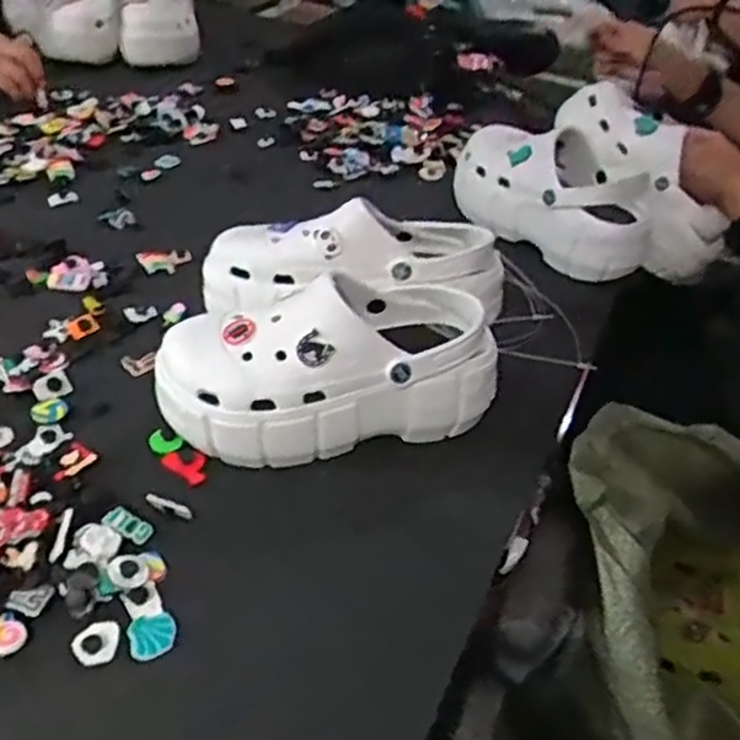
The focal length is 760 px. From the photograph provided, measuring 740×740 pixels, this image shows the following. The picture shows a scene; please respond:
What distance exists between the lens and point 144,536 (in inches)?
19.61

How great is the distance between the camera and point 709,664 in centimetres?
71.1

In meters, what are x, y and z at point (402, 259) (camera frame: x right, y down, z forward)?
(0.026, -0.089, 0.617)

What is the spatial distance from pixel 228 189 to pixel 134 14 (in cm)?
45.6

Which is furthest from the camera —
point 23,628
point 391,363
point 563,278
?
point 563,278

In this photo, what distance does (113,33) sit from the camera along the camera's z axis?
1.182 m

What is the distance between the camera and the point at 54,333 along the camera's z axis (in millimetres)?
656

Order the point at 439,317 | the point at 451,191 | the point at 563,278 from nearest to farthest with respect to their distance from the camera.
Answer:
the point at 439,317 → the point at 563,278 → the point at 451,191

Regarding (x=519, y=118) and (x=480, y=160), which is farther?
(x=519, y=118)

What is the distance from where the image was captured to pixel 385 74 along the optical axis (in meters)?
1.355

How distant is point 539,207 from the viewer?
2.668 feet

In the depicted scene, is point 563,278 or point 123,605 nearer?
point 123,605

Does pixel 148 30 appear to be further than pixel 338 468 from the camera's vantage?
Yes

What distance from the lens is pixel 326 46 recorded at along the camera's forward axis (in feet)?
4.736

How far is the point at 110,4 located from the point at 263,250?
794 millimetres

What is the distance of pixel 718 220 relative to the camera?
856 millimetres

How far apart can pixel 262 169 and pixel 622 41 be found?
20.18 inches

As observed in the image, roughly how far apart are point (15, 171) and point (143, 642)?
64.1 centimetres

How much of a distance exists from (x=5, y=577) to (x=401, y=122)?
2.772ft

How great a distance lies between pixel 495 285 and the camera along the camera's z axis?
26.44 inches

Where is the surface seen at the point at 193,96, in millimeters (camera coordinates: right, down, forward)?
(-257, -399, 1115)

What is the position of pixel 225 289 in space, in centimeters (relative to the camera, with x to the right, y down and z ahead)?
(-12.1, -6.7, 64.0)

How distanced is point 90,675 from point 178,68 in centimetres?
105.1
